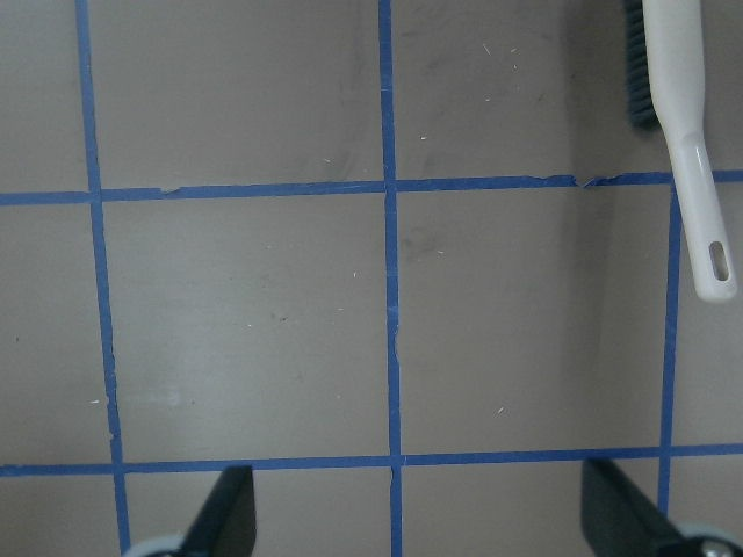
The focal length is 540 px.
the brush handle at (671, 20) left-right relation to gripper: right
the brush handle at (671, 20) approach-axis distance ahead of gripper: 244 millimeters
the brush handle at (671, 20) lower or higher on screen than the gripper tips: higher
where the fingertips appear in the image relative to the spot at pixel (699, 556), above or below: above
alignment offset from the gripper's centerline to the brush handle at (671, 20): right: 196 millimeters; up: 218 millimeters
